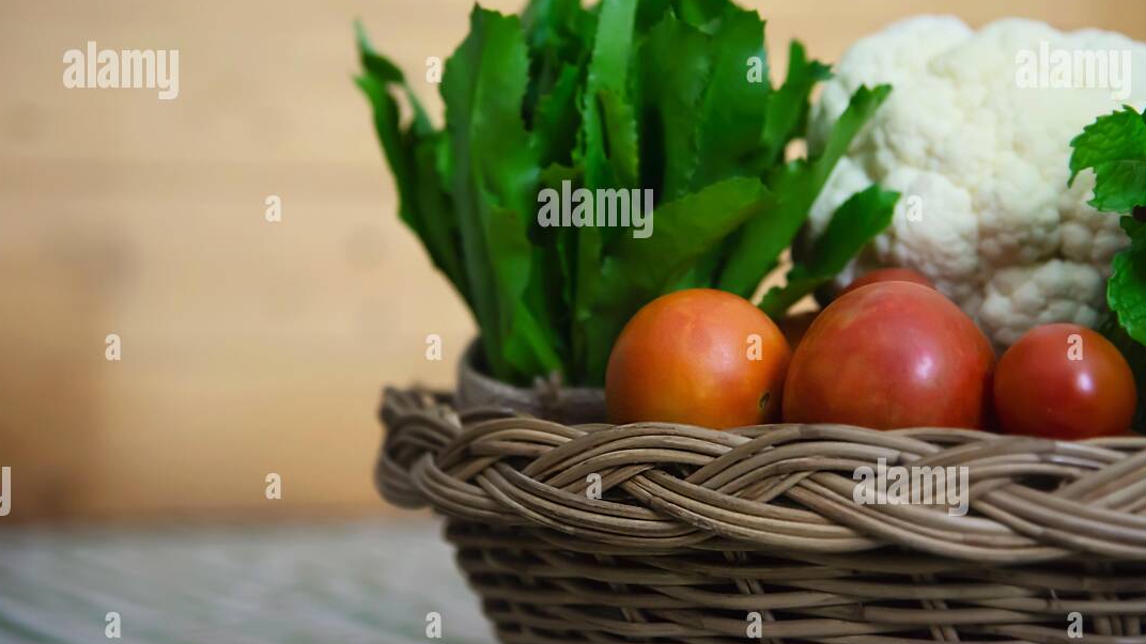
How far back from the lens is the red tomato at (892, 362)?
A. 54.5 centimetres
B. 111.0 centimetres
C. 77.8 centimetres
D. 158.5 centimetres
A.
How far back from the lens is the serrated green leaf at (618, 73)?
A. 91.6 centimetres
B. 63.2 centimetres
B.
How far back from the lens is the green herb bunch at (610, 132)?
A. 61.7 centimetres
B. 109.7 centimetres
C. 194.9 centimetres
A.
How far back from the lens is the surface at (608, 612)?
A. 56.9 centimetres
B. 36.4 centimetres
A.
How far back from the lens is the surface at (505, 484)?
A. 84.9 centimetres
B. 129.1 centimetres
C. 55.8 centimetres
C.
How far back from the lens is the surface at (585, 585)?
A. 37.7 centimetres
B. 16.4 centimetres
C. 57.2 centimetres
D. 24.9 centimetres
C.
